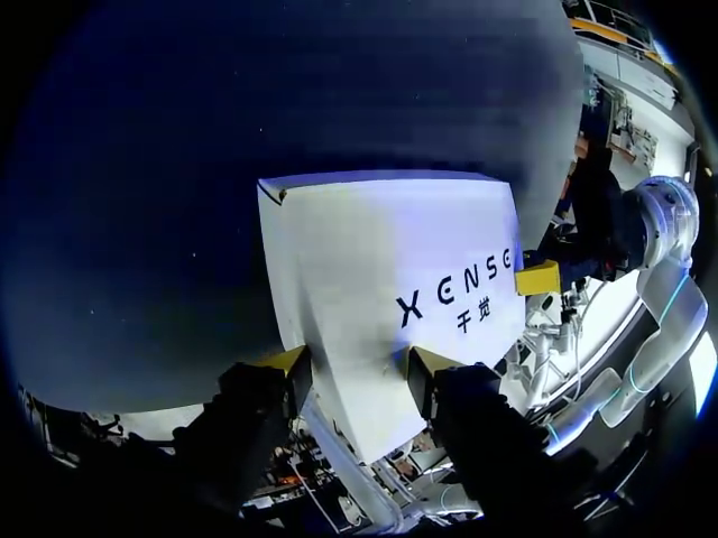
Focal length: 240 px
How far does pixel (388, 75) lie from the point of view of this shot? In this image, the depth of pixel (388, 75) is roughly 11.1 centimeters.
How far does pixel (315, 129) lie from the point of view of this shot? In this image, the depth of pixel (315, 129) is roughly 11.3 centimeters.
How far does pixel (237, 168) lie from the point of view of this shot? In this image, the depth of pixel (237, 168) is roughly 10.3 centimeters.
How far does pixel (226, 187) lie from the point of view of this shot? In this image, the depth of pixel (226, 187) is roughly 10.5 centimeters.
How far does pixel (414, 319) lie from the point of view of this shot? In this image, the depth of pixel (414, 319) is roughly 10.7 centimeters.
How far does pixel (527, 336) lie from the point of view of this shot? In this image, the depth of pixel (527, 336) is roughly 156.5 centimeters.
